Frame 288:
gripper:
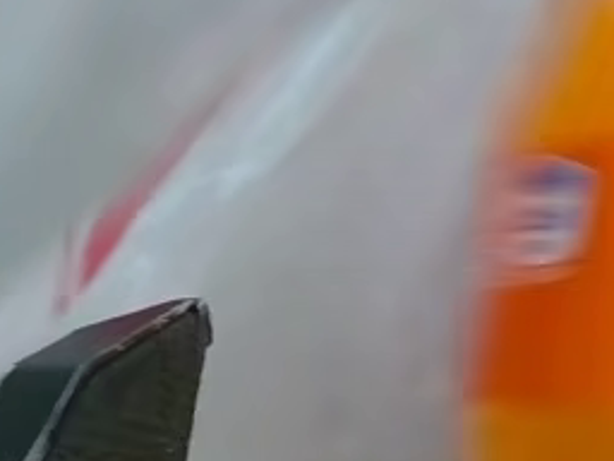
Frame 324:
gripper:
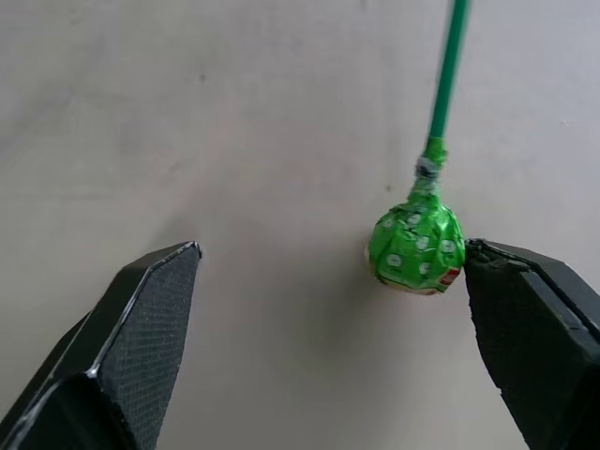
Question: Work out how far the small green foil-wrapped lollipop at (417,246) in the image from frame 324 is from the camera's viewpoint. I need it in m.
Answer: 0.090

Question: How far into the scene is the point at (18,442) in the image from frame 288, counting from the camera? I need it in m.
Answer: 0.071

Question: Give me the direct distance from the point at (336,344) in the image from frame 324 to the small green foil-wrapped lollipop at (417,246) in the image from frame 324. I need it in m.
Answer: 0.035

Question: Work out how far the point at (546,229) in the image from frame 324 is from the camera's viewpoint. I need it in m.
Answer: 0.116

